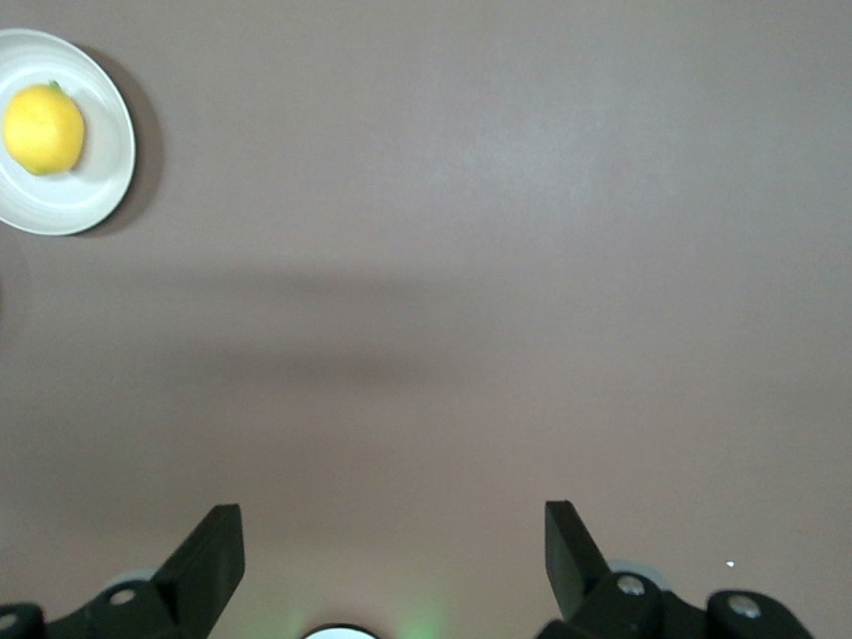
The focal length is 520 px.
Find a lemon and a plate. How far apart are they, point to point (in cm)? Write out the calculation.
Lemon: pixel (43, 120), depth ~ 49.6 cm
Plate: pixel (67, 203), depth ~ 55.1 cm
Offset in the image plane ~ 6.9 cm
Depth offset = 55.1 - 49.6 = 5.5 cm
Straight-line distance = sqrt(offset in the image plane**2 + depth offset**2) = sqrt(6.9**2 + 5.5**2) = 8.8 cm
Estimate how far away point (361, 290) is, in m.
0.574
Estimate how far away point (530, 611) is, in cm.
65.1
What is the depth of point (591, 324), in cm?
57.2
